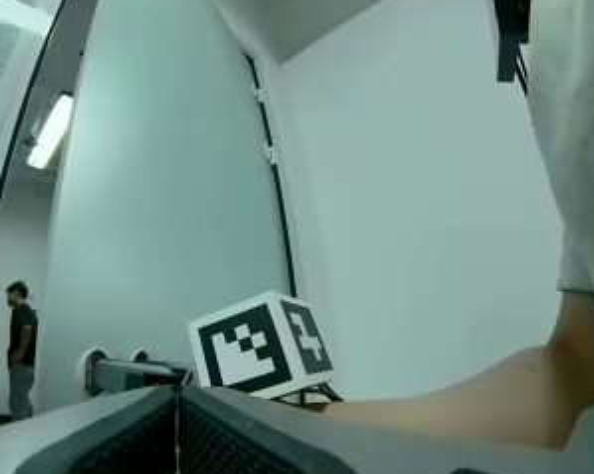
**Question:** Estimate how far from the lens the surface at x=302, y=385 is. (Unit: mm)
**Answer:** Estimated at 175 millimetres.

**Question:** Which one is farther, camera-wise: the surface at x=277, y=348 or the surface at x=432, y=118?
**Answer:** It's the surface at x=432, y=118.

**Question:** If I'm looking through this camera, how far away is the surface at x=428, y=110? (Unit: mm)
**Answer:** The camera is 1128 millimetres from the surface at x=428, y=110.

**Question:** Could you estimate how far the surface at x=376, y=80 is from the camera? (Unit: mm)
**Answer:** Approximately 1256 millimetres.

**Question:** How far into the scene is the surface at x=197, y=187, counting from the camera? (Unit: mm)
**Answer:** It's roughly 735 millimetres from the lens.

